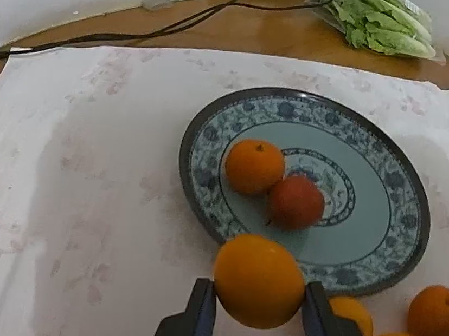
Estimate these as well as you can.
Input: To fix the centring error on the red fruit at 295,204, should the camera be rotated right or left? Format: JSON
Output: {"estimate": "right"}
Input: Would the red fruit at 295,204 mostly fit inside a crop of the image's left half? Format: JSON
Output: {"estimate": "no"}
